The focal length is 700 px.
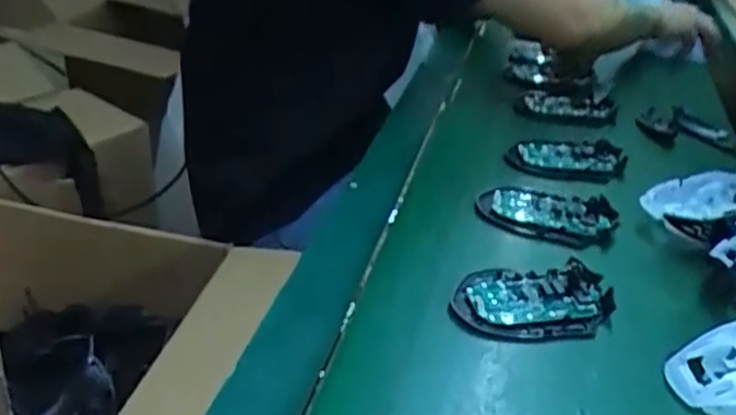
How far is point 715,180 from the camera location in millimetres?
622

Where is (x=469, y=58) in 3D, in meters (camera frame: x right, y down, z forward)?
(0.130, -0.191, 0.904)

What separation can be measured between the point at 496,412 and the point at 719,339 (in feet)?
0.508

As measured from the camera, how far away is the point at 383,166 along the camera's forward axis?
2.129 ft

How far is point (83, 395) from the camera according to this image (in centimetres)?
72.7

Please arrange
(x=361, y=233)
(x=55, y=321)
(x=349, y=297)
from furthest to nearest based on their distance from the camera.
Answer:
(x=55, y=321) > (x=361, y=233) > (x=349, y=297)

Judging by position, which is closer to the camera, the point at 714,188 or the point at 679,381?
the point at 679,381

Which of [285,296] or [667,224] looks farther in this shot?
[667,224]

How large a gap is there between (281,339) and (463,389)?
120mm

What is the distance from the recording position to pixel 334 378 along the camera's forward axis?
43.8 centimetres

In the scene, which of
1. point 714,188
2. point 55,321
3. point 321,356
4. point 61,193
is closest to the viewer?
point 321,356

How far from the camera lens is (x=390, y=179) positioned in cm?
62.3

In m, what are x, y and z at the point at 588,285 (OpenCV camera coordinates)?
(0.158, 0.056, 0.506)

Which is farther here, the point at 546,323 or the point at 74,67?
the point at 74,67

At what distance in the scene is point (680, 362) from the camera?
0.455m

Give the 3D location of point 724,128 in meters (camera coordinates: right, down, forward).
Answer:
(0.401, -0.089, 0.790)

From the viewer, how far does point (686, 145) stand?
2.488ft

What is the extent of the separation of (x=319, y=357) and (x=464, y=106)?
0.404m

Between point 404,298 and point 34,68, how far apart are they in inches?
85.91

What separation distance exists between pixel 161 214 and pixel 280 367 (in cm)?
70.5

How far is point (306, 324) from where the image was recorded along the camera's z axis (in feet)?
1.519

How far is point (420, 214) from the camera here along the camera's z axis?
23.45 inches

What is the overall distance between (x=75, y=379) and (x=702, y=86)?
822 mm
